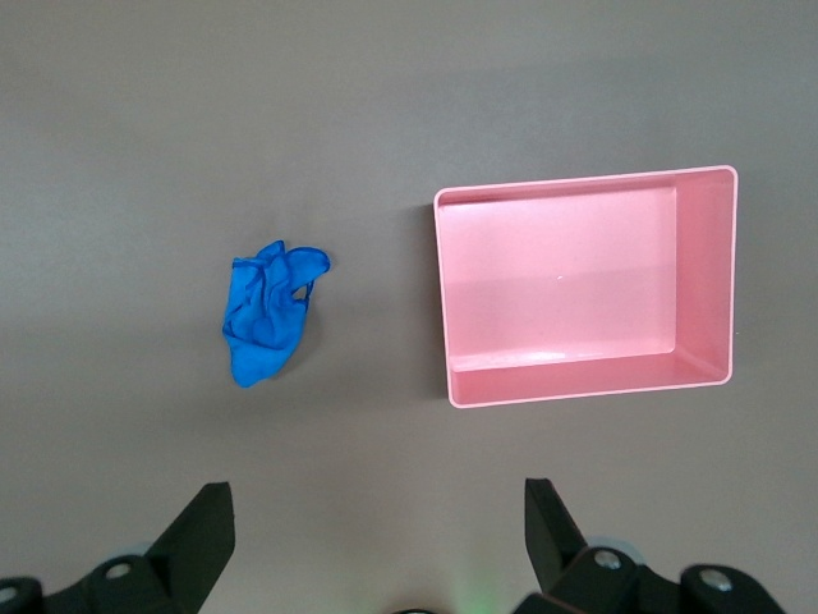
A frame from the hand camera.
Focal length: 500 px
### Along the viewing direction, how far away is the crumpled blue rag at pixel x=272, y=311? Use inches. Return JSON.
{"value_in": 23.2}

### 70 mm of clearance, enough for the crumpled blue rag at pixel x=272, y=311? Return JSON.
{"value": false}

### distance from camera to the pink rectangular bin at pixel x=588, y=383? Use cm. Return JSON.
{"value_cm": 57.6}

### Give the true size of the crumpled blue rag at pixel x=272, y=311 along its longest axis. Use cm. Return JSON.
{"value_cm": 16.9}

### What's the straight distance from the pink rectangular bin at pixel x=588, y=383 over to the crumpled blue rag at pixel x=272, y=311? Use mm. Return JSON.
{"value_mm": 381}

